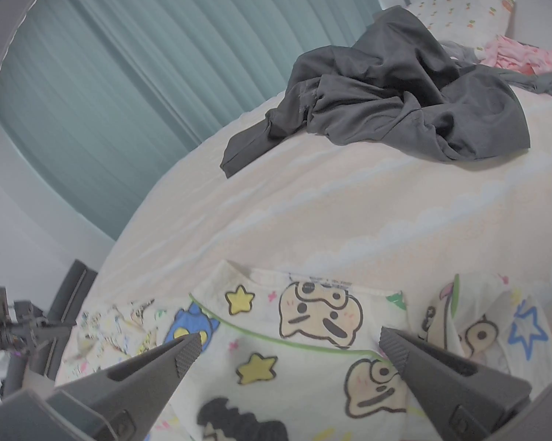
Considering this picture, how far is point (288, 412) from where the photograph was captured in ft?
0.225

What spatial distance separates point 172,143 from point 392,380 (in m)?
1.723

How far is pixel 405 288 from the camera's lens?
87mm

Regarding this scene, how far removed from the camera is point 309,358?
0.085 m

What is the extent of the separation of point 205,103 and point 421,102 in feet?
4.716

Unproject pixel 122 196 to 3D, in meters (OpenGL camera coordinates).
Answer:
(-1.512, 0.265, -1.600)

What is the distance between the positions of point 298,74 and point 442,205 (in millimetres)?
256

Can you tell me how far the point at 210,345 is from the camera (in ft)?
0.362

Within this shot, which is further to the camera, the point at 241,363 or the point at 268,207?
the point at 268,207

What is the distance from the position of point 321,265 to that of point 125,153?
189.6 centimetres

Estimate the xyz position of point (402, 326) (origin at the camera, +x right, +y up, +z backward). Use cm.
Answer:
(6.4, -5.2, -7.5)

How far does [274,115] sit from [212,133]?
4.217 ft

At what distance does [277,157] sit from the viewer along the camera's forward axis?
0.953ft

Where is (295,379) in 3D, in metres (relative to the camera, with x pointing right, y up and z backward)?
(0.009, -0.083, -0.080)

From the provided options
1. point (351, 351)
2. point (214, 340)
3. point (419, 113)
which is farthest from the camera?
point (419, 113)

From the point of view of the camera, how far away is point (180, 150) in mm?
1419

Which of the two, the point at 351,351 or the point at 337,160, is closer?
the point at 351,351

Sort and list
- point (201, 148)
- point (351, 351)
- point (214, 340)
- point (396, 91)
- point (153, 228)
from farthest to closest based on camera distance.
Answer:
point (201, 148)
point (153, 228)
point (396, 91)
point (214, 340)
point (351, 351)

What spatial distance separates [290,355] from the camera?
9.0cm

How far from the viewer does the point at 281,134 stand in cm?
31.2

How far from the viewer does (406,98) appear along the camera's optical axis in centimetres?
15.4

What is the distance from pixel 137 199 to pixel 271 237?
2026 millimetres

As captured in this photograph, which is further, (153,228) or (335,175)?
(153,228)
